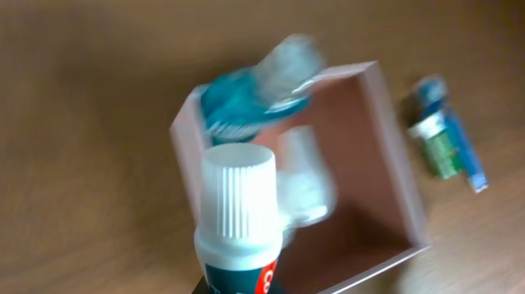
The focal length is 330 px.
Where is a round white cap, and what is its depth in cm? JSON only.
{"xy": [239, 217], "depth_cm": 6.8}
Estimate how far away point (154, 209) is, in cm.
32.3
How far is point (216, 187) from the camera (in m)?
0.067
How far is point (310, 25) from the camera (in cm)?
43.2
